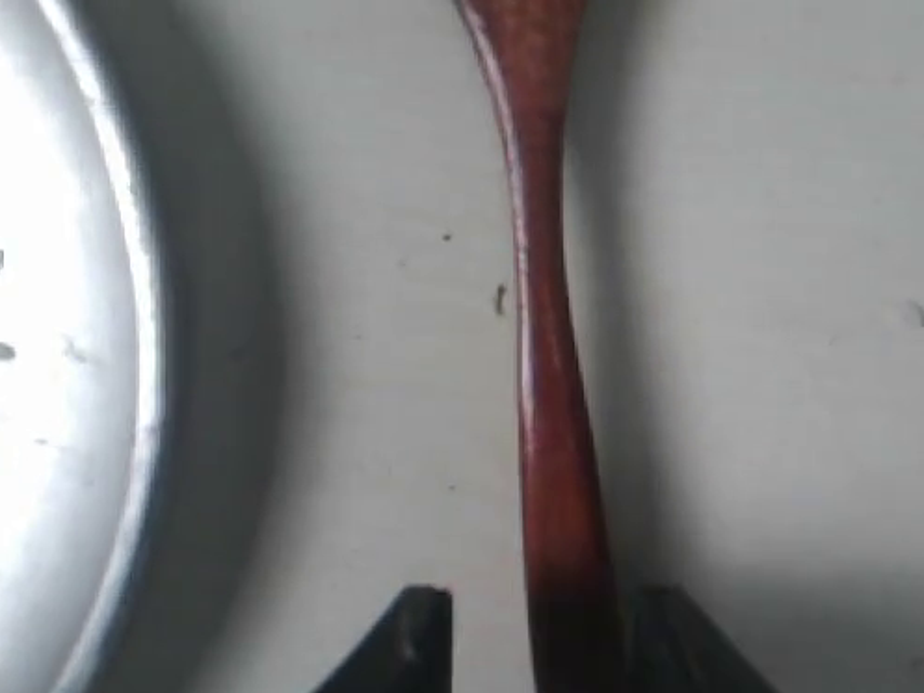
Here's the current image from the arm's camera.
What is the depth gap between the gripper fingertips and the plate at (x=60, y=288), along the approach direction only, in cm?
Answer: About 4.0 cm along the axis.
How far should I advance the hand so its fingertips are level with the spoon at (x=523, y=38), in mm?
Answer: Approximately 40 mm.
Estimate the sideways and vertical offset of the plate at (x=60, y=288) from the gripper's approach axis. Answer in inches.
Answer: Go 3.0 in left and 1.5 in up.
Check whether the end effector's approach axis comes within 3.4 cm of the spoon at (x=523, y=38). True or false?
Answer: False
